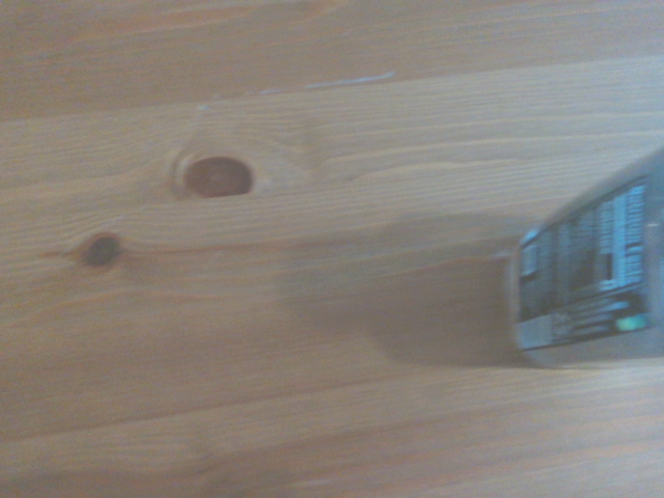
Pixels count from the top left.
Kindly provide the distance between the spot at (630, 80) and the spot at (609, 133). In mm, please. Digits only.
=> 30
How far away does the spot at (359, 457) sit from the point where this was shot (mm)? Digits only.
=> 266
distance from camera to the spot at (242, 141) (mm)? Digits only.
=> 290
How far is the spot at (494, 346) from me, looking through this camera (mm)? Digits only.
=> 280
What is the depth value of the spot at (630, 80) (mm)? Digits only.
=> 309
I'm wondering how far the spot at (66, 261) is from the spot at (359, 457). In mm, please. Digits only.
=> 151
